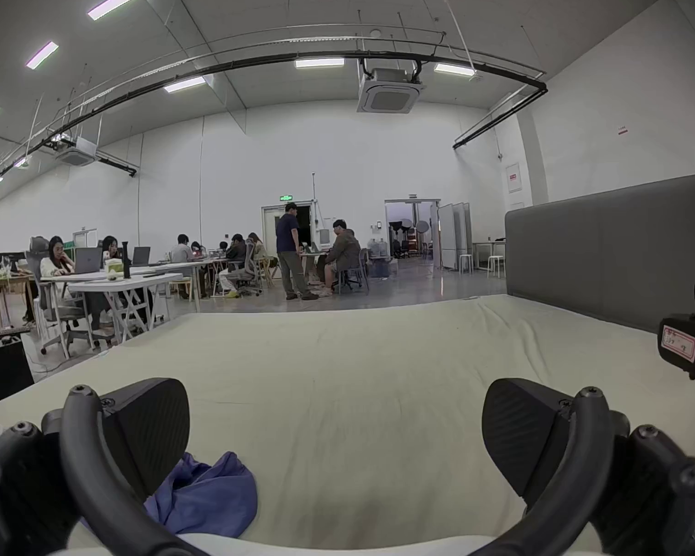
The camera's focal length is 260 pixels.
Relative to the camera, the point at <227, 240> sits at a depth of 695 cm.
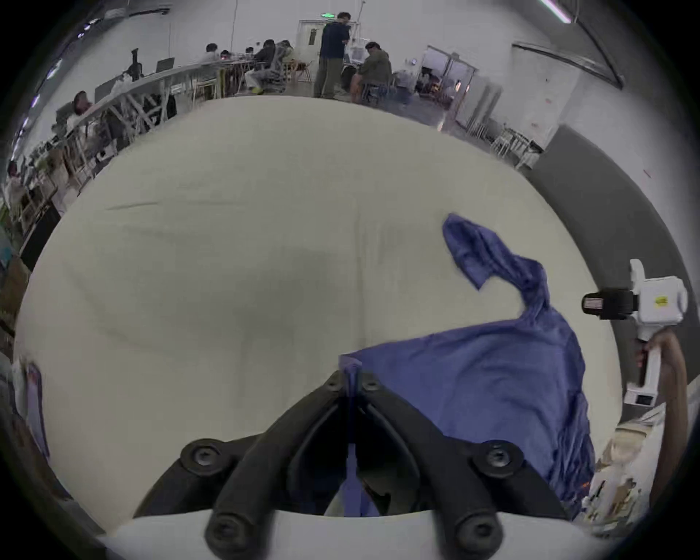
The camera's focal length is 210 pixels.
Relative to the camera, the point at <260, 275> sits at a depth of 21 cm.
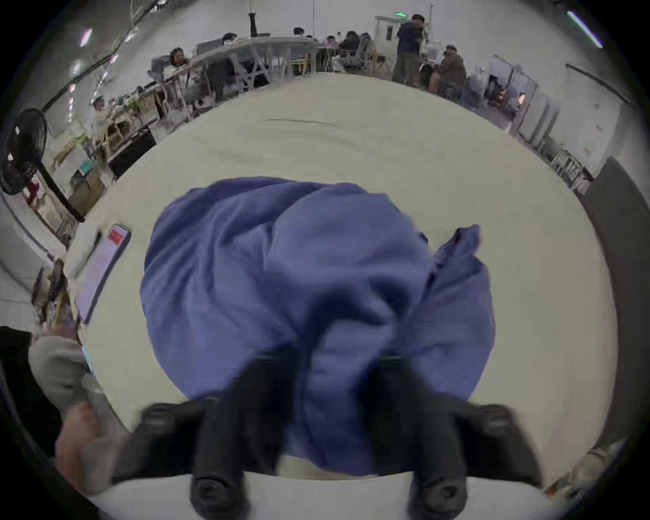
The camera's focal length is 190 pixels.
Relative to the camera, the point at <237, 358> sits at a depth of 14 cm.
